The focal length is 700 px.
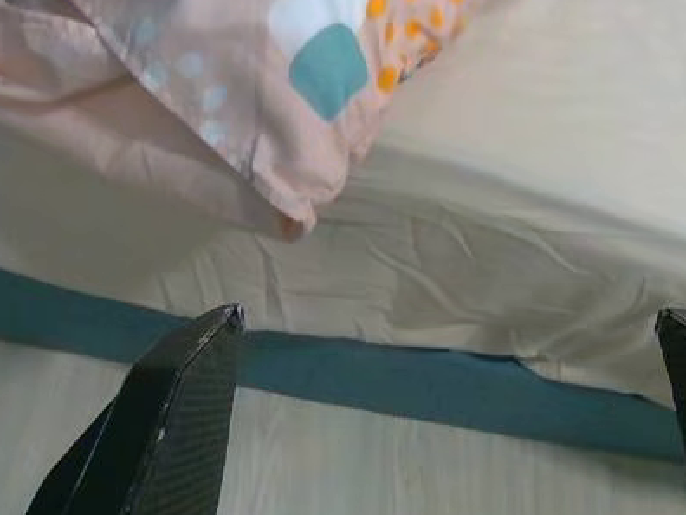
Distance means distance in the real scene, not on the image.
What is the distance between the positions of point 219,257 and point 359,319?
0.519ft

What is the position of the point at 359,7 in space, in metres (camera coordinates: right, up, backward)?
(0.010, 0.146, -0.398)

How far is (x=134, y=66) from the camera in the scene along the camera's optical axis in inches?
15.18

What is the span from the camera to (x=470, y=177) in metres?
0.509

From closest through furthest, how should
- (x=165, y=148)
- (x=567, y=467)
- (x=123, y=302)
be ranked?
(x=165, y=148), (x=123, y=302), (x=567, y=467)

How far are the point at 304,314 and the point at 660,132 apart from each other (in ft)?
1.216

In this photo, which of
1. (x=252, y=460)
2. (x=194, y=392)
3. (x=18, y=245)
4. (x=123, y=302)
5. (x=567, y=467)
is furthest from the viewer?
(x=567, y=467)

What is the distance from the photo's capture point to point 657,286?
1.923 ft

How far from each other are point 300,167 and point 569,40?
0.356m

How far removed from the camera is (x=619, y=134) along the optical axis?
1.921 feet

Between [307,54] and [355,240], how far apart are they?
199 mm

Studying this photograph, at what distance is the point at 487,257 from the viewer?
0.568 meters

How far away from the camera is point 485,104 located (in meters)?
0.535

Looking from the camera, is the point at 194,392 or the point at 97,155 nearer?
the point at 194,392

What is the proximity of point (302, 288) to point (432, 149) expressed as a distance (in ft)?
0.594

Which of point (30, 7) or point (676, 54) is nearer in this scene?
point (30, 7)

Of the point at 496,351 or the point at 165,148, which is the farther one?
the point at 496,351

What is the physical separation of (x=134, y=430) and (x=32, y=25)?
38.4cm

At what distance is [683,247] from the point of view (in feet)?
1.858

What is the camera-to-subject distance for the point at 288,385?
83.5 centimetres

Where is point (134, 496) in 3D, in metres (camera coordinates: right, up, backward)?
(-0.021, -0.024, -0.071)

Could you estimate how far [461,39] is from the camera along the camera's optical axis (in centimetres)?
55.4

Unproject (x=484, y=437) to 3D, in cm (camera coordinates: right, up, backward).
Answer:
(19.9, -25.1, -94.7)
